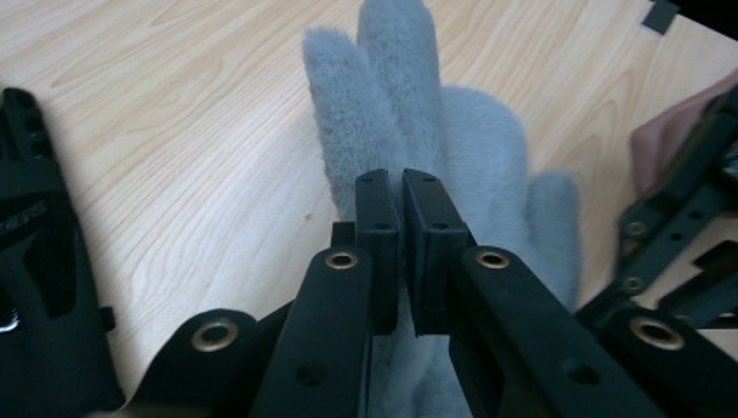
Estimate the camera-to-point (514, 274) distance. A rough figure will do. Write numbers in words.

Seven centimetres

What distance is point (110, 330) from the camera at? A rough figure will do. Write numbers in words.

Eighteen centimetres

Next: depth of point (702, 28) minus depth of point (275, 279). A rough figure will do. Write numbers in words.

Thirteen centimetres

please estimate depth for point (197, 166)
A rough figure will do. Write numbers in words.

Twenty-two centimetres

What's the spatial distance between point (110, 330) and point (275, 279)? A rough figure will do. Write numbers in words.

Eight centimetres

